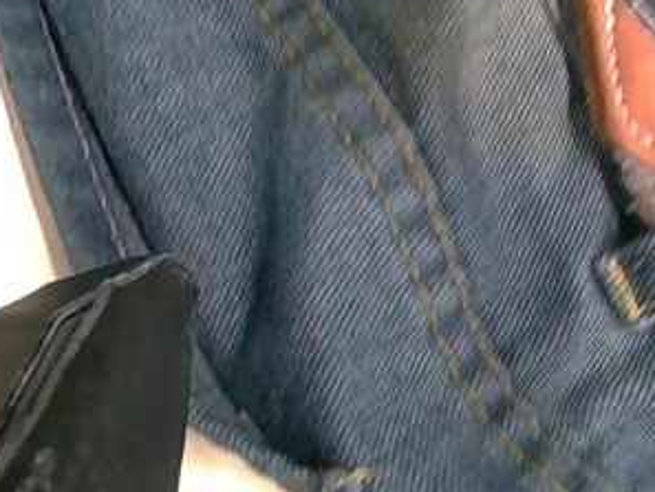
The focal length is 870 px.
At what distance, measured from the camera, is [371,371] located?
0.14 meters

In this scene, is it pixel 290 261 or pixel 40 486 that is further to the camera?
pixel 290 261

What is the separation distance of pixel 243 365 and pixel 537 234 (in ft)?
0.18

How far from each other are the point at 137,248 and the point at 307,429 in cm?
4.0

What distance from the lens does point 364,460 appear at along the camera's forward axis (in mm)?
140

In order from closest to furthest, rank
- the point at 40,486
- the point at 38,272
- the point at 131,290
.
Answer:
1. the point at 40,486
2. the point at 131,290
3. the point at 38,272

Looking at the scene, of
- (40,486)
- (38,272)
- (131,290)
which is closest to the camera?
(40,486)

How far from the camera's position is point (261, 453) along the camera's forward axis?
13.9 centimetres

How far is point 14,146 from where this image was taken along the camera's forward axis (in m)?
0.14

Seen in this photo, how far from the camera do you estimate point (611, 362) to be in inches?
5.78

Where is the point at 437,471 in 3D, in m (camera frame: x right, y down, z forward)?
(0.018, 0.036, 0.142)

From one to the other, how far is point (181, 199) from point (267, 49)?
0.03 m

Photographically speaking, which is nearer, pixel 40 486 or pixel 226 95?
pixel 40 486

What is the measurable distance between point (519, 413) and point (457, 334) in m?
0.02

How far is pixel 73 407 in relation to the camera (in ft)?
0.23

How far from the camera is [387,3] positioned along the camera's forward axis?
0.15m

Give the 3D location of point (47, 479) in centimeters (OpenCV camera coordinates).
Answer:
(-2.0, 1.7, 6.5)

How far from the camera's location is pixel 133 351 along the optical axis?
83mm

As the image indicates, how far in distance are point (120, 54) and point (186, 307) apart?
2.48 inches

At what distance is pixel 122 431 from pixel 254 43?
0.290 ft

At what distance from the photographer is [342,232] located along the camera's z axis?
0.15 metres

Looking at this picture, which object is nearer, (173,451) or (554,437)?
(173,451)

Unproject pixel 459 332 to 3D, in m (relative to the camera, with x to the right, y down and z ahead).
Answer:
(0.022, 0.014, 0.145)
